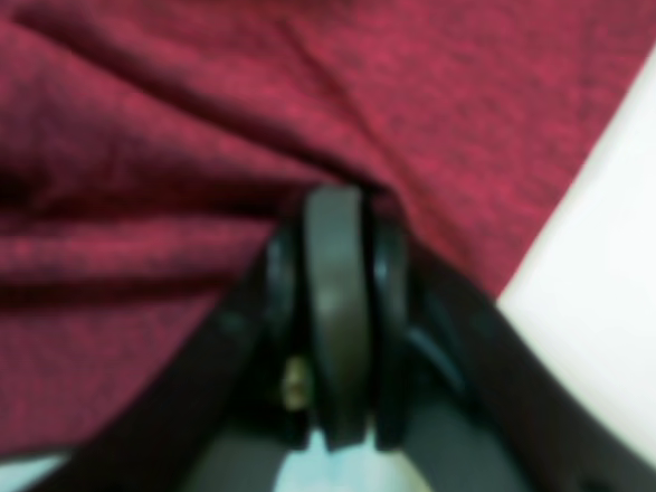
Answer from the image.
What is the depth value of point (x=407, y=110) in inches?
4.8
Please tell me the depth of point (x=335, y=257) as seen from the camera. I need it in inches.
3.7
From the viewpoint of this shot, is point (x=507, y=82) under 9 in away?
yep
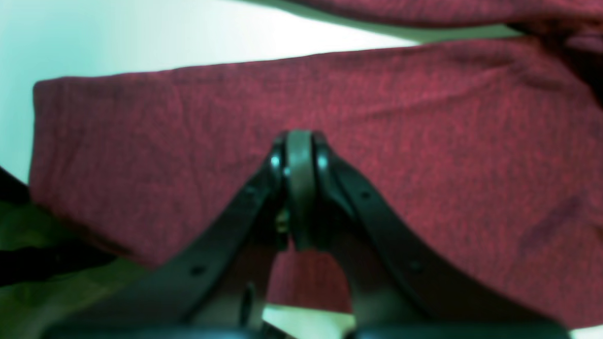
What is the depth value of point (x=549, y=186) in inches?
4.7
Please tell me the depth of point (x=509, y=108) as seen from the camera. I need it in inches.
4.9
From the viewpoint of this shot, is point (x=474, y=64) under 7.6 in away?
yep
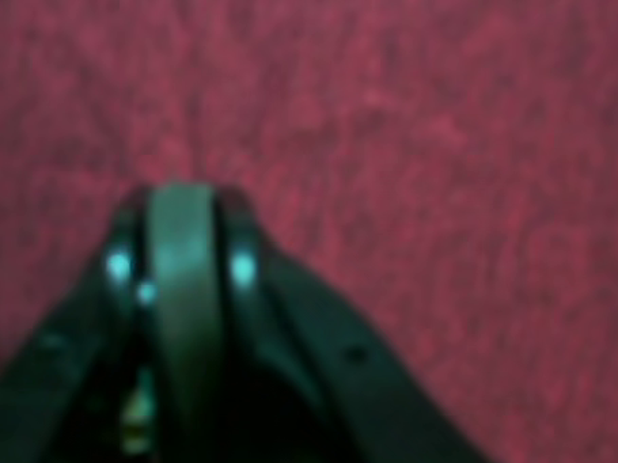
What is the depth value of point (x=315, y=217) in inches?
5.0
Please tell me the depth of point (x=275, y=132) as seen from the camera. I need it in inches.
5.0
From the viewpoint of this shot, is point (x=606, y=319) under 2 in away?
nope
